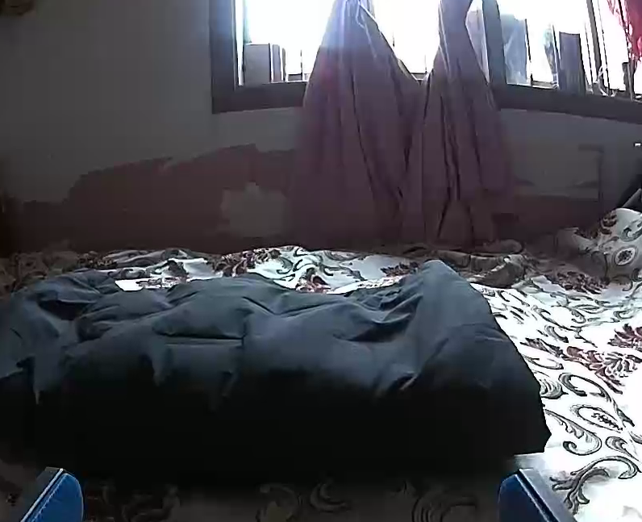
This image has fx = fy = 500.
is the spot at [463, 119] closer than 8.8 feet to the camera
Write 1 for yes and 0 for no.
1
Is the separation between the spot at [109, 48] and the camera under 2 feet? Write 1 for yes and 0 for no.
0
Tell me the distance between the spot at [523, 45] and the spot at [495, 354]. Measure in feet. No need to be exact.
The distance is about 5 feet.
